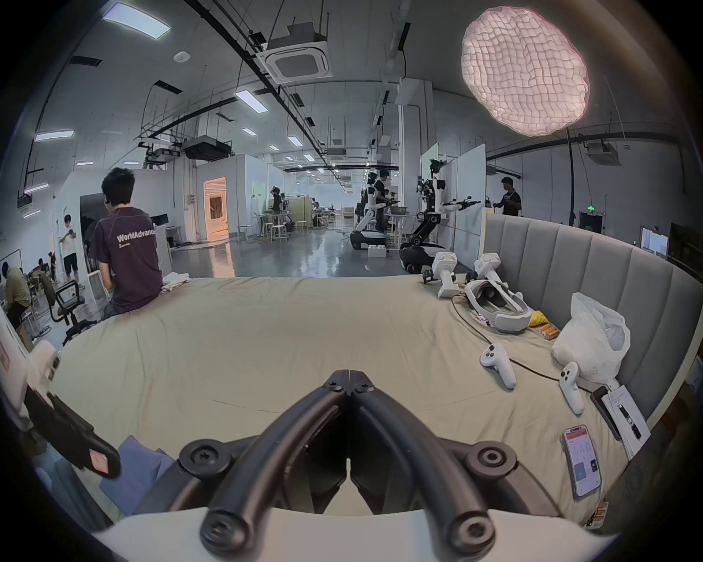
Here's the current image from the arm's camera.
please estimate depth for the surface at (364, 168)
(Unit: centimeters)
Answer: 630 cm
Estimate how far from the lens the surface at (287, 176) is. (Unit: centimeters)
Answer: 637 cm
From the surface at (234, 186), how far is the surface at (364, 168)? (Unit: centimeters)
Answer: 442 cm
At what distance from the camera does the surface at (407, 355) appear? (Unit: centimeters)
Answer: 48 cm
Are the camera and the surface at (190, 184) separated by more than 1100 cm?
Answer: No
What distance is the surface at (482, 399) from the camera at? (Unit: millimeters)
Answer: 321 mm
